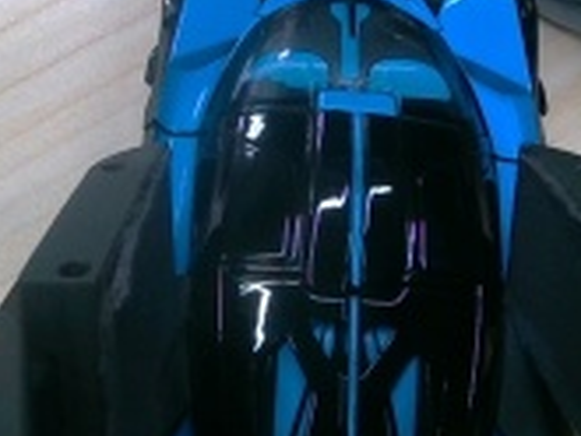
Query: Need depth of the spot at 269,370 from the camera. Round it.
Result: It's roughly 8 cm from the lens.
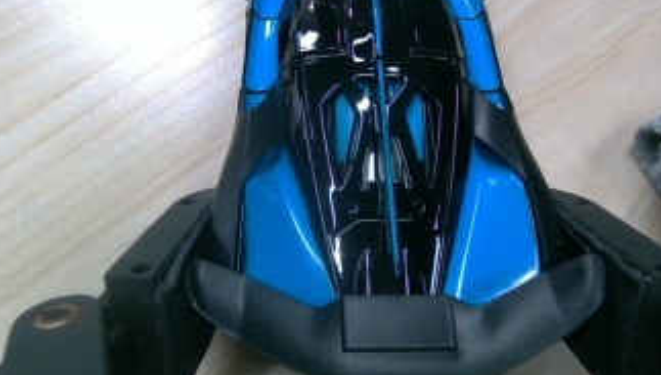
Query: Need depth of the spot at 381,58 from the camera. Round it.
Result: It's roughly 8 cm from the lens.
